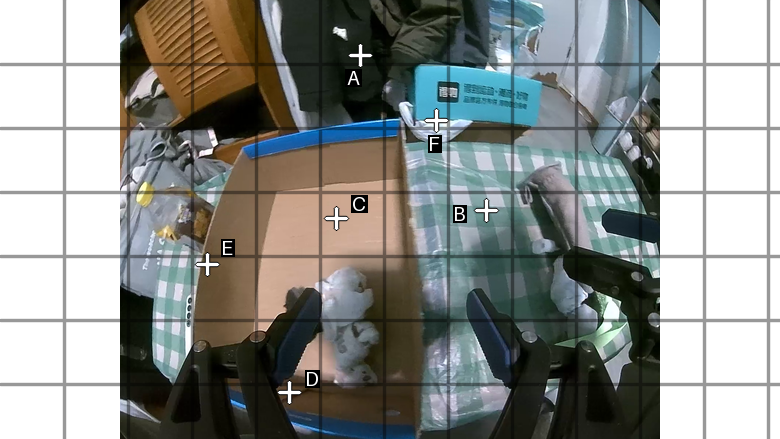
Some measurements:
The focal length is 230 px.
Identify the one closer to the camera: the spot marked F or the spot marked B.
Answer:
The spot marked B.
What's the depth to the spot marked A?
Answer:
41.9 cm.
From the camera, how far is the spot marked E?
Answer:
18.5 cm.
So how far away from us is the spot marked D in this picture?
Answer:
16.9 cm.
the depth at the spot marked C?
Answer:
31.4 cm.
